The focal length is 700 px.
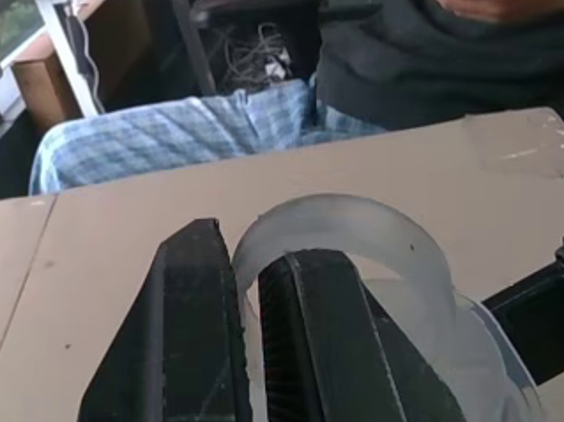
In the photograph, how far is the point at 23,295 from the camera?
0.466 meters

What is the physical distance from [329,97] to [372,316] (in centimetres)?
87.4

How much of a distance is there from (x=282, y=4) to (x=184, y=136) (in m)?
0.263

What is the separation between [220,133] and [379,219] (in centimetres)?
88.8

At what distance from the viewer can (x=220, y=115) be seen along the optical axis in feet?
3.296

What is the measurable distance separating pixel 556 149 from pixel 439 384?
476 millimetres

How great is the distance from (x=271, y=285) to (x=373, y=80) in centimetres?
83.8

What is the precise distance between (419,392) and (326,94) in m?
0.889

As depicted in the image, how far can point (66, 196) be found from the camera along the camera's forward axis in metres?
0.567

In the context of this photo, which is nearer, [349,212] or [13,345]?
[349,212]

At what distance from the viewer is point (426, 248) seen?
4.93 inches

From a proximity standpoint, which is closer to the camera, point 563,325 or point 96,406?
point 96,406

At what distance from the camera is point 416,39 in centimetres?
88.5

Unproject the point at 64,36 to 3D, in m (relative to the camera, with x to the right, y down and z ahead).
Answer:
(-0.486, -0.394, 1.502)

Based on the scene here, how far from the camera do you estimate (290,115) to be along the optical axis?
0.959m

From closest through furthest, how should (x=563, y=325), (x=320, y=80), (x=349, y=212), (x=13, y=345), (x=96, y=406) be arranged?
1. (x=96, y=406)
2. (x=349, y=212)
3. (x=563, y=325)
4. (x=13, y=345)
5. (x=320, y=80)

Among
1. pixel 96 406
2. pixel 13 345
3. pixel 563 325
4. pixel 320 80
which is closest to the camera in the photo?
pixel 96 406

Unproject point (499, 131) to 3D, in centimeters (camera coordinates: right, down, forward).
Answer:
(15.9, -6.0, 54.6)

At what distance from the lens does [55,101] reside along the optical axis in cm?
158.2

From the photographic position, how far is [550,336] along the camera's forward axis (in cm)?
16.0

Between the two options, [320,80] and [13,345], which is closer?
[13,345]

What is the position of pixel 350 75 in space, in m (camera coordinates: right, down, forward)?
(0.085, -0.175, 0.915)

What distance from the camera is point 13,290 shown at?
1.554 ft
